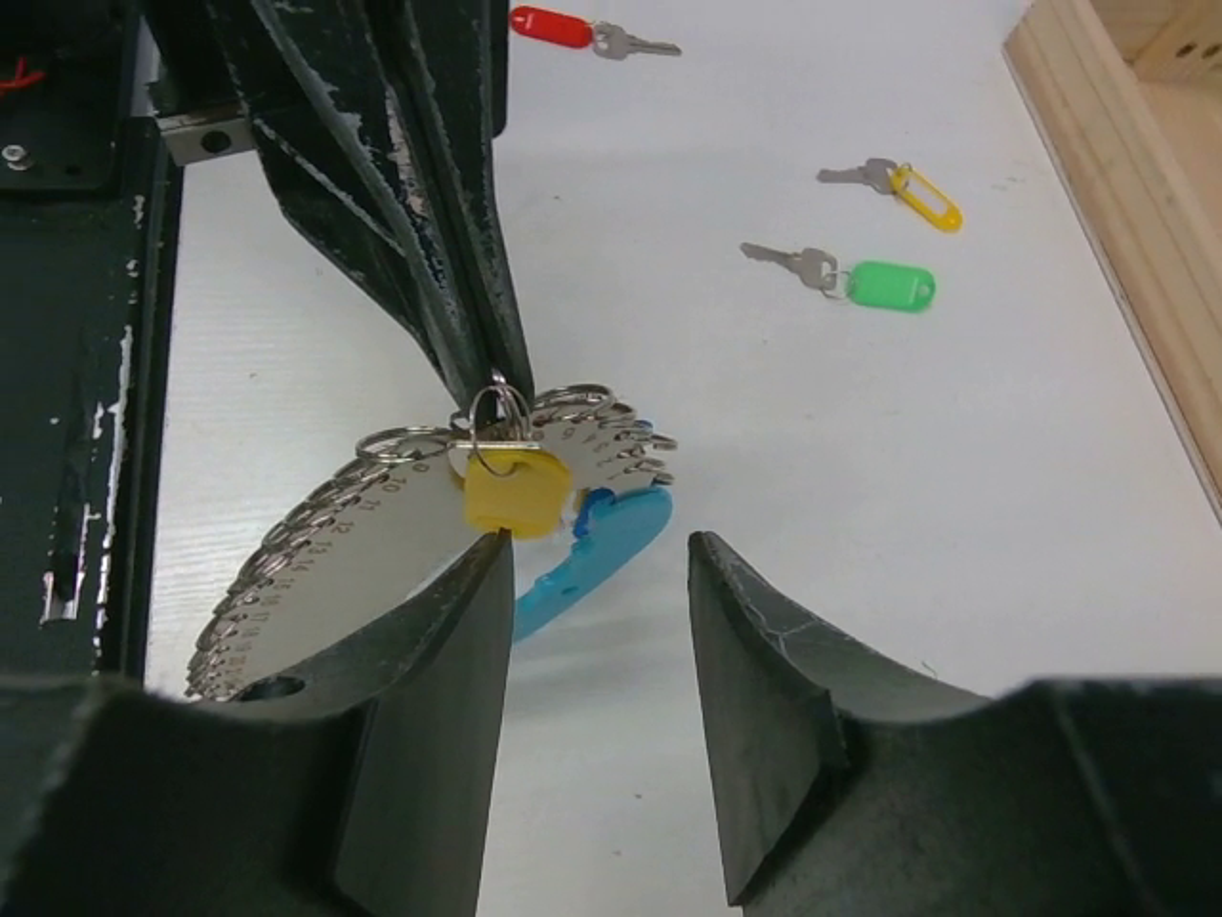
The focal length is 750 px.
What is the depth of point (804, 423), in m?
0.35
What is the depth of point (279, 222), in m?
0.34
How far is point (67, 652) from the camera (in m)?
0.26
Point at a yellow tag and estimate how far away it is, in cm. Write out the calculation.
Location: (516, 488)
Endpoints: (464, 494), (569, 494)
Apparent size = 569 - 464 = 105 px
Actual size ≈ 2.2 cm
Distance from the camera = focal length · actual size / apparent size = 750 · 2.2 / 105 = 15.7 cm
